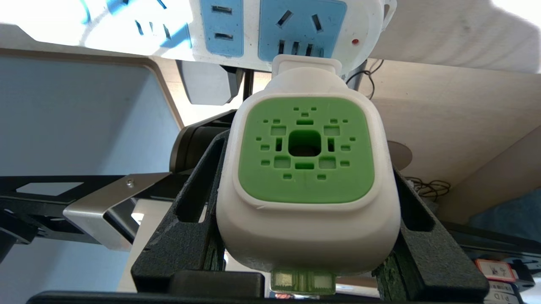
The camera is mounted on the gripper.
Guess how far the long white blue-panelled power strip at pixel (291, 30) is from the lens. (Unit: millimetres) 126mm
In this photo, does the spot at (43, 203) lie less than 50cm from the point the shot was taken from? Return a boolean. true
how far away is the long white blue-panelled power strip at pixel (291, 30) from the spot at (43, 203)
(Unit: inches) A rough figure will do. 15in
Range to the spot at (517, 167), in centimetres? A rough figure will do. 141cm
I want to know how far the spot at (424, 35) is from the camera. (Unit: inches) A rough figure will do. 6in
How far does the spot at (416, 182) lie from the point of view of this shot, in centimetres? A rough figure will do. 191cm
